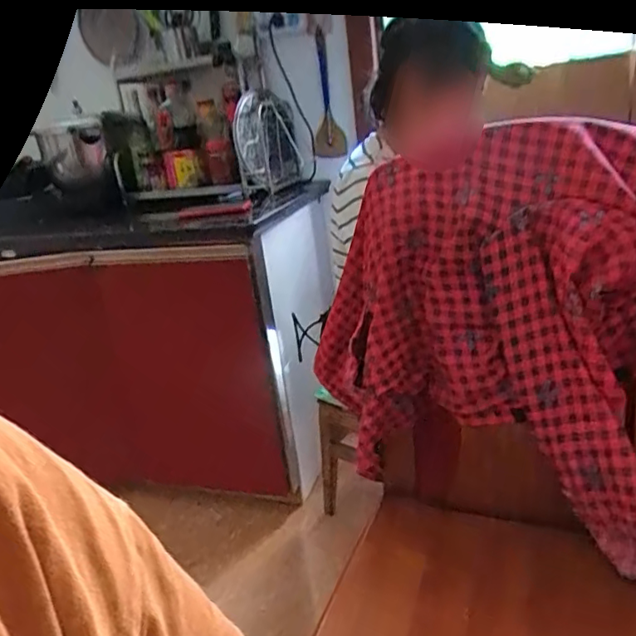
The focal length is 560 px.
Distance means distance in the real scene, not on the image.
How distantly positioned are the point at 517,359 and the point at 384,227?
25.5 cm

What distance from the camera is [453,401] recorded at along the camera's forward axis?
78.2 cm

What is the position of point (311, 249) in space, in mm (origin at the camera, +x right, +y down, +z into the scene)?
(-19, -210, 1704)

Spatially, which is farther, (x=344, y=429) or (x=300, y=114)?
(x=300, y=114)

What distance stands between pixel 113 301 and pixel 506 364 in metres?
1.331

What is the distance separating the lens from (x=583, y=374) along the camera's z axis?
654 mm

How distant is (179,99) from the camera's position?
1577 mm

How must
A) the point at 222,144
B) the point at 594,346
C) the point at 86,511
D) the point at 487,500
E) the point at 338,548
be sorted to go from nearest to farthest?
the point at 86,511 → the point at 594,346 → the point at 487,500 → the point at 338,548 → the point at 222,144

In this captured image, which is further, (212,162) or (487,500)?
(212,162)

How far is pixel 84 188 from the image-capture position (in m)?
1.674

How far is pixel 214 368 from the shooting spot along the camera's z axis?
166.3 centimetres

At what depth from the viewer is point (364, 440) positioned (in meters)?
0.825

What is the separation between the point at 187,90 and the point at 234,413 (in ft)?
3.100

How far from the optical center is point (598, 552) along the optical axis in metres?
0.716

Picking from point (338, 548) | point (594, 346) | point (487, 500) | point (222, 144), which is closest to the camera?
point (594, 346)

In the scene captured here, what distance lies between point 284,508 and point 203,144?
104.0 cm

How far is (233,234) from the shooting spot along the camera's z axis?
1.255 meters

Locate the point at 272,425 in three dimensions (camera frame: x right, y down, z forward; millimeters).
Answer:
(-129, 308, 1589)

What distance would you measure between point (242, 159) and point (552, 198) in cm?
102.3

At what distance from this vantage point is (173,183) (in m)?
1.611

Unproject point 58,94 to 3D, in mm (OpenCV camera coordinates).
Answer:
(-789, -681, 1690)

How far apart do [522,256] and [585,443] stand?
242mm

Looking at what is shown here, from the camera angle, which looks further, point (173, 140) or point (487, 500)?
point (173, 140)
